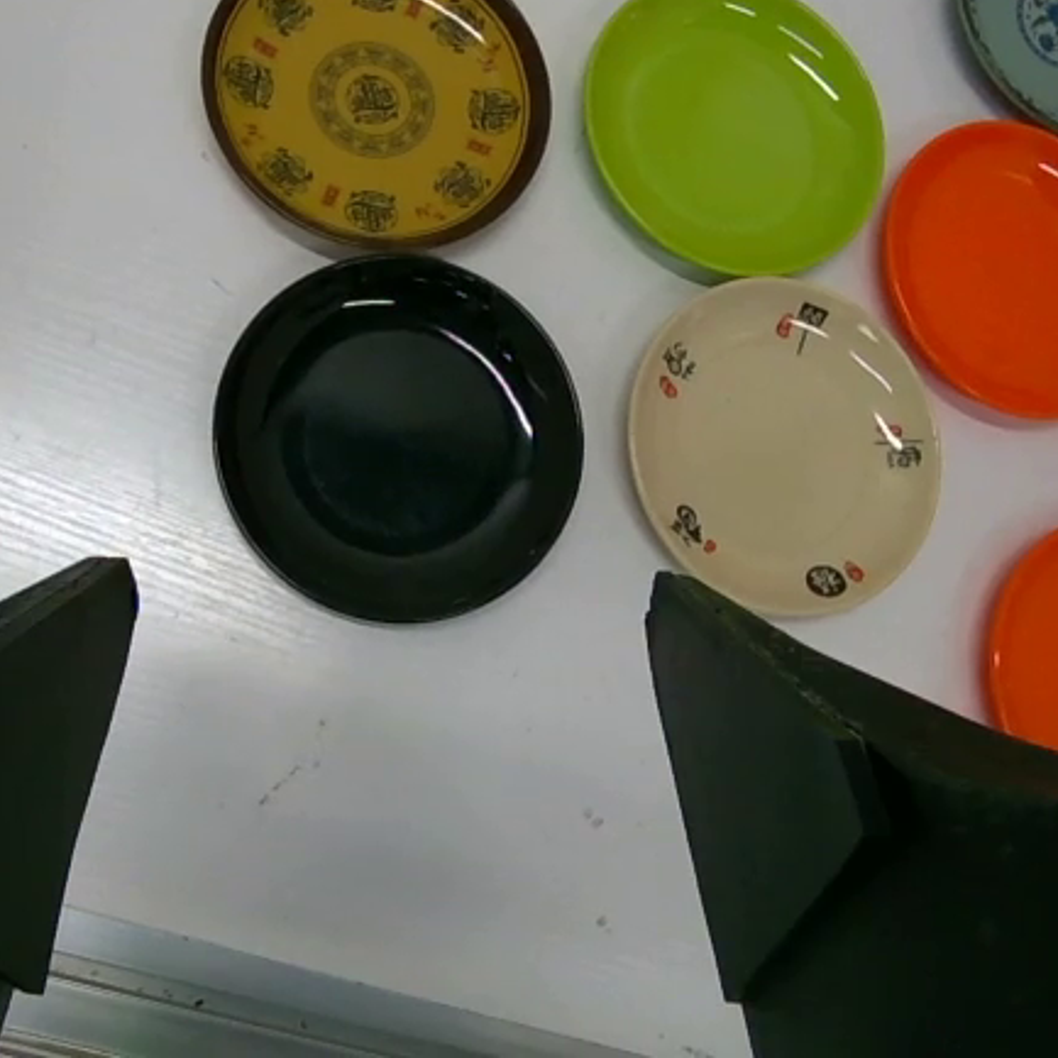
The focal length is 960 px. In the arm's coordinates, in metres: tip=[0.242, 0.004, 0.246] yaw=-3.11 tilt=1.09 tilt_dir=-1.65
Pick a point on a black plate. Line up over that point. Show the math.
Black plate: at (399, 411)
Spot straight below the gripper: (284, 637)
Error right in the image ≈ 0.044 m
Error up in the image ≈ 0.093 m
Image right, in the arm's axes = (cos(yaw), sin(yaw)) = (cos(-3.11), sin(-3.11)) = (-1.000, -0.032)
Image up, in the arm's axes = (-sin(yaw), cos(yaw)) = (0.032, -1.000)
Move = error right × image right + error up × image up = 0.044 × (-1.000, -0.032) + 0.093 × (0.032, -1.000) = (-0.041, -0.094) m
Target = tip + move = (0.242, 0.004) + (-0.041, -0.094) = (0.201, -0.090) m
Length of the move = √((-0.041)² + (-0.094)²) = 0.103 m
Lined up before moving (within 0.02 m)? 0.103 ≥ 0.02, so no
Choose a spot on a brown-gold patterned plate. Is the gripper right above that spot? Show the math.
Brown-gold patterned plate: at (370, 69)
Spot straight below the gripper: (284, 637)
Error right in the image ≈ 0.029 m
Error up in the image ≈ 0.246 m
Image right, in the arm's axes = (cos(yaw), sin(yaw)) = (cos(-3.11), sin(-3.11)) = (-1.000, -0.032)
Image up, in the arm's axes = (-sin(yaw), cos(yaw)) = (0.032, -1.000)
Move = error right × image right + error up × image up = 0.029 × (-1.000, -0.032) + 0.246 × (0.032, -1.000) = (-0.021, -0.247) m
Target = tip + move = (0.242, 0.004) + (-0.021, -0.247) = (0.221, -0.243) m
Length of the move = √((-0.021)² + (-0.247)²) = 0.248 m
Lined up (within 0.02 m)? 0.248 ≥ 0.02, so no
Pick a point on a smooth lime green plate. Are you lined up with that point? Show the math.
Smooth lime green plate: at (734, 128)
Spot straight below the gripper: (284, 637)
Error right in the image ≈ 0.203 m
Error up in the image ≈ 0.240 m
Image right, in the arm's axes = (cos(yaw), sin(yaw)) = (cos(-3.11), sin(-3.11)) = (-1.000, -0.032)
Image up, in the arm's axes = (-sin(yaw), cos(yaw)) = (0.032, -1.000)
Move = error right × image right + error up × image up = 0.203 × (-1.000, -0.032) + 0.240 × (0.032, -1.000) = (-0.195, -0.246) m
Target = tip + move = (0.242, 0.004) + (-0.195, -0.246) = (0.047, -0.242) m
Length of the move = √((-0.195)² + (-0.246)²) = 0.314 m
Lined up (within 0.02 m)? 0.314 ≥ 0.02, so no
